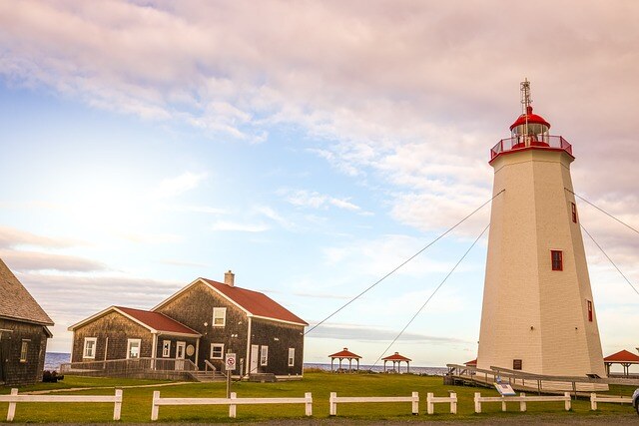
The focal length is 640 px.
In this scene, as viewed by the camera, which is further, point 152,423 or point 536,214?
point 536,214

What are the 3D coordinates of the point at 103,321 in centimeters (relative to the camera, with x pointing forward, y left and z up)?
(4172, 1414, -712)

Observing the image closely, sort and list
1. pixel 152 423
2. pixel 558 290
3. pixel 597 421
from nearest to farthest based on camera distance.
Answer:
pixel 152 423, pixel 597 421, pixel 558 290

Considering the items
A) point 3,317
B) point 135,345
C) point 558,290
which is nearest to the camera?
point 3,317

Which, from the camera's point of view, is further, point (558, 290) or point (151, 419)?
point (558, 290)

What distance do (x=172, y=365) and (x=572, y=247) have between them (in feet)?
80.8

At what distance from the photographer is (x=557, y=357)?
33.0 metres

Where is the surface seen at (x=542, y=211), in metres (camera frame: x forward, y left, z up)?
(35.09, -12.28, 0.11)

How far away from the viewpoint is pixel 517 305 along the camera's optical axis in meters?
34.3

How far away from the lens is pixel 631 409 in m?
27.7

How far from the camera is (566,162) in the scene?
36719 mm

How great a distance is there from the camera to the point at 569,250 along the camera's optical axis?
34.6m

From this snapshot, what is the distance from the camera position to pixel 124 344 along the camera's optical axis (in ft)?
134

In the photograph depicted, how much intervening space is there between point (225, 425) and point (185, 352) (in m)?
25.9

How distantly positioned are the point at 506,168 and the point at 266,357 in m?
20.1

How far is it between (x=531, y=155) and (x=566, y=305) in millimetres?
8535

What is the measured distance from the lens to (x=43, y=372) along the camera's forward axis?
1335 inches

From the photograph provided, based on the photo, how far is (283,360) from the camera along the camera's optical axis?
45.6 m

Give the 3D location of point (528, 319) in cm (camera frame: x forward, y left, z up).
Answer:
(3366, -1104, -564)

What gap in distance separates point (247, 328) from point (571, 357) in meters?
19.8

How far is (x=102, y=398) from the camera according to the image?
17.0 metres

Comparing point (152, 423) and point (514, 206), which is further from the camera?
point (514, 206)

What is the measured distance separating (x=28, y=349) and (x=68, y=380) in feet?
18.2
